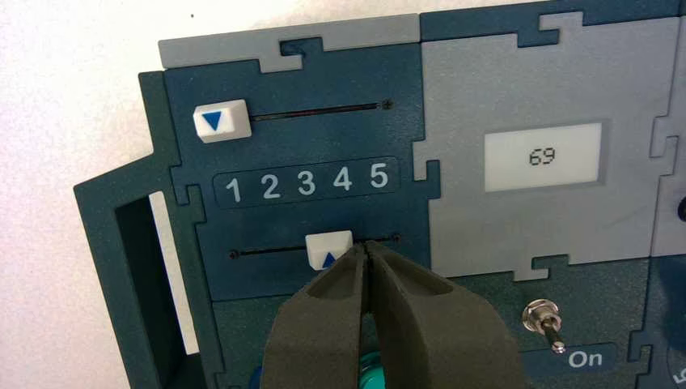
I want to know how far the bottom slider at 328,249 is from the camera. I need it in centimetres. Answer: 14.5cm
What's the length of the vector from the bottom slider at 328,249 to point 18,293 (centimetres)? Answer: 25.5cm
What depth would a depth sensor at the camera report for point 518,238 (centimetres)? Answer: 15.2cm
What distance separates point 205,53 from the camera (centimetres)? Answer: 13.2cm
